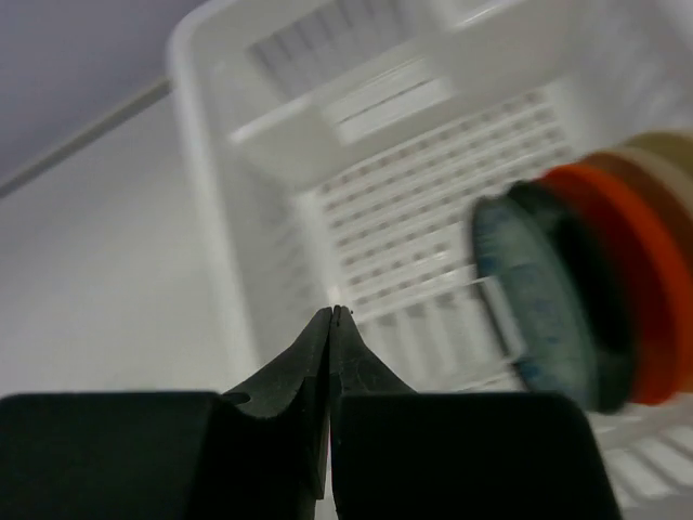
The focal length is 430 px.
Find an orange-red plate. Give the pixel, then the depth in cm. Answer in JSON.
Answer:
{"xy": [641, 293], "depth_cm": 18.7}

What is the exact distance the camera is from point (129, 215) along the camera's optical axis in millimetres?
497

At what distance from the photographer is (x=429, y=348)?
0.354m

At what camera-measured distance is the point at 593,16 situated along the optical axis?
29.3 centimetres

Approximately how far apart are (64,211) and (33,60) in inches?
6.83

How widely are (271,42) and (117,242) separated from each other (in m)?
0.299

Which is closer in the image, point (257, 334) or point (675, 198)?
point (675, 198)

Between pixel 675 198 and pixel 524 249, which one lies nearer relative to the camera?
pixel 675 198

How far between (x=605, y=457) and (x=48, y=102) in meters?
0.671

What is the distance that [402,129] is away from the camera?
0.383 m

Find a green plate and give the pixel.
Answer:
(541, 309)

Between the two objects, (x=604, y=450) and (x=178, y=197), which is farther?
(x=178, y=197)

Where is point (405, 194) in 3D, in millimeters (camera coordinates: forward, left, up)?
(387, -51, 62)

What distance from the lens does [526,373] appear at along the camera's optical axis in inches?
12.05

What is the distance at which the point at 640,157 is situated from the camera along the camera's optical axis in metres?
0.213

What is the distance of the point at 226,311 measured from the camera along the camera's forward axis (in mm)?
261

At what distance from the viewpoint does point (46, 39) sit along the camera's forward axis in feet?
1.452

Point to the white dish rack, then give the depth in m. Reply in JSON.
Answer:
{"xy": [217, 195], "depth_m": 0.285}

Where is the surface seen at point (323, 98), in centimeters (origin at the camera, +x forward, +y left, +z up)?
(33.9, 2.0, 13.1)

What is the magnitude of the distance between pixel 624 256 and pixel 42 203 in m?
0.638
